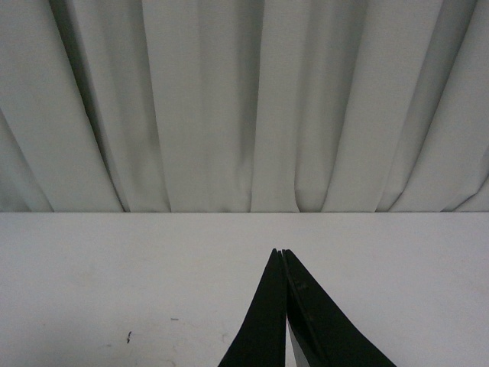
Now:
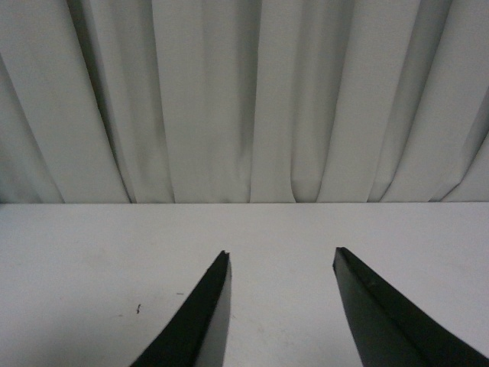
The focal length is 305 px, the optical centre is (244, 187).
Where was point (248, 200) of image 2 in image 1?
[249, 210]
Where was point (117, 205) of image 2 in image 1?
[109, 214]
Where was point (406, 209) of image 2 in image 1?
[418, 220]
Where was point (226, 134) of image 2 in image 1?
[225, 140]
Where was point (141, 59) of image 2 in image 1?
[131, 59]
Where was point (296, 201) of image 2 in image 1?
[300, 211]
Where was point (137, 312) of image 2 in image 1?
[128, 341]
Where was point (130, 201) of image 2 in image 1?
[123, 210]
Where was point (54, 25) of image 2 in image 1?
[32, 21]
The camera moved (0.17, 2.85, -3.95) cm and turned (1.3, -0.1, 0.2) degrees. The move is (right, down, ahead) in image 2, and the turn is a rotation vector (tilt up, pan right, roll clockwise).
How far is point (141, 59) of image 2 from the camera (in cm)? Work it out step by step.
Match in image 1: (131, 59)
Lens distortion: small
With the camera's turn undone = (131, 59) rotated by (-1.3, 0.1, -0.2) degrees = (132, 68)
Shift in x = 132 − 141 = -9 px, too small to triangulate
Depth ≈ 44.9 cm
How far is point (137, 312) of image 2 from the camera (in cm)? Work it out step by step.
Match in image 1: (128, 341)
Lens distortion: small
With the camera's turn undone = (128, 341) rotated by (-1.3, 0.1, -0.2) degrees = (128, 350)
Shift in y = 350 − 312 = 38 px
Pixels from centre = 350 − 187 = 163 px
Depth = (focal length × move down − pixels from centre × move ahead) ÷ shift = (305 × 2.85 − 163 × (-3.95)) ÷ 38 = (869.25 − (-643.85)) ÷ 38 = 1513.1 ÷ 38 = 39.8 cm
